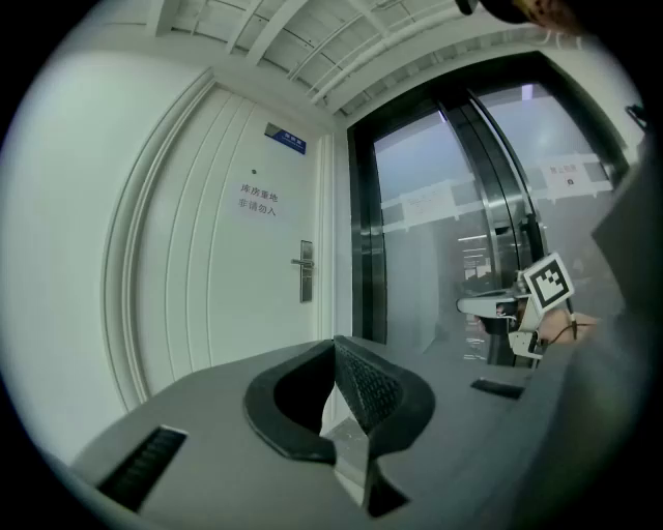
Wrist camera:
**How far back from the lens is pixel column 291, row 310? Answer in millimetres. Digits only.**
753

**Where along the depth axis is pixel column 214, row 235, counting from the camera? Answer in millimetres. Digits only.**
536

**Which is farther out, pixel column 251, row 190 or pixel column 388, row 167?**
pixel column 388, row 167

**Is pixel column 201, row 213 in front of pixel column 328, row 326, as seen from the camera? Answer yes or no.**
Yes

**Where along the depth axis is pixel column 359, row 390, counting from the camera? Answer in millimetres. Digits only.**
75

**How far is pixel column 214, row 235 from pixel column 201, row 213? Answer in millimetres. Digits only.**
107

